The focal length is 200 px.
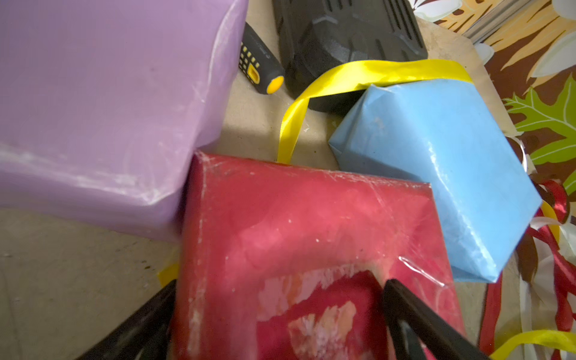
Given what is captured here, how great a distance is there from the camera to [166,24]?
8.0cm

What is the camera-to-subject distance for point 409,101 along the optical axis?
13.4cm

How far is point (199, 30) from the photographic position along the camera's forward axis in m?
0.085

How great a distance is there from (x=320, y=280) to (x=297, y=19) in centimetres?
18.1

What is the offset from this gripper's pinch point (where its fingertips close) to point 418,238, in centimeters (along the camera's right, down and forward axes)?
(6.7, -2.2, 0.7)

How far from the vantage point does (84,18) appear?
0.068 metres

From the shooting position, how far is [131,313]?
0.361ft

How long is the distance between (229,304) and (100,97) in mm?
73

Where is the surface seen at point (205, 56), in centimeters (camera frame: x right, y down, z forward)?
(-3.3, -4.7, 8.3)

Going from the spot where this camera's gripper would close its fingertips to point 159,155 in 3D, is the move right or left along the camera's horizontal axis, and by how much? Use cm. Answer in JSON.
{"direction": "left", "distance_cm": 4.1}

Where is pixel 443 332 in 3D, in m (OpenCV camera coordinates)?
(0.049, 0.045, 0.062)

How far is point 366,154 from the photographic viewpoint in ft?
0.511

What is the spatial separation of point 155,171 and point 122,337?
49 mm

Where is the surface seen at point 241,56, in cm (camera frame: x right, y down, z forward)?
(-3.8, -9.6, 17.0)

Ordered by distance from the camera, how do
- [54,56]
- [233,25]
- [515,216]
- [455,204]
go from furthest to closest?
1. [515,216]
2. [455,204]
3. [233,25]
4. [54,56]

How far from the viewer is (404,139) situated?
0.434ft

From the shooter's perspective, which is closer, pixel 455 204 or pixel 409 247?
pixel 409 247

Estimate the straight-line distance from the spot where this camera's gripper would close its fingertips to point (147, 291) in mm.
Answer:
83

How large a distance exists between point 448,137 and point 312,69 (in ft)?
0.359

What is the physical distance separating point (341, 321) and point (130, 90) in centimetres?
10.7

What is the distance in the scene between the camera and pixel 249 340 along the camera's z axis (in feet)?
0.206

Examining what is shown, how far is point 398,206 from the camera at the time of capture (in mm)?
103

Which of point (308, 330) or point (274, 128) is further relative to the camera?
point (274, 128)

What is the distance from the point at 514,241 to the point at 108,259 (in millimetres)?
258

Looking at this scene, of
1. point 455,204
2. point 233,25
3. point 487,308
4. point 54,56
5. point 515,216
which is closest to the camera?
point 54,56

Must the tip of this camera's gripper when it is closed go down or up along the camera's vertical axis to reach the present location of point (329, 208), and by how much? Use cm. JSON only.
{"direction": "up", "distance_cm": 3.8}
